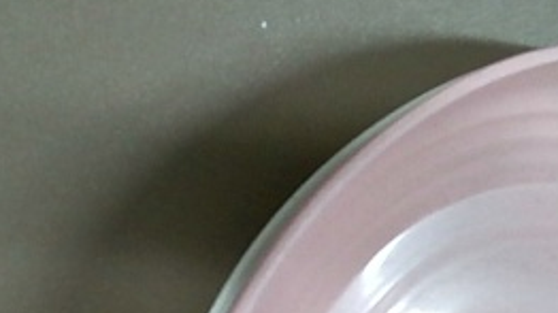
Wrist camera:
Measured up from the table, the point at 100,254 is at 0.0 centimetres.
